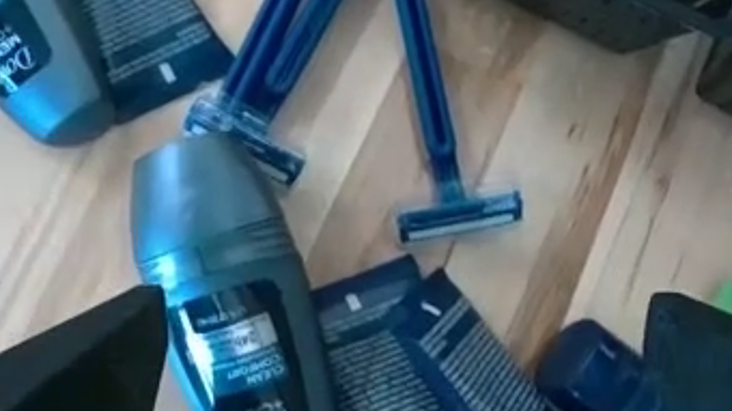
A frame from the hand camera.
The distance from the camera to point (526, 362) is 9 in.
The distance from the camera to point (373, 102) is 10 in.
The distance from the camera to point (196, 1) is 10 in.
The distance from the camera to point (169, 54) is 9 in.
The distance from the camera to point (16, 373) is 3 in.
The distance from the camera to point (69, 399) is 3 in.
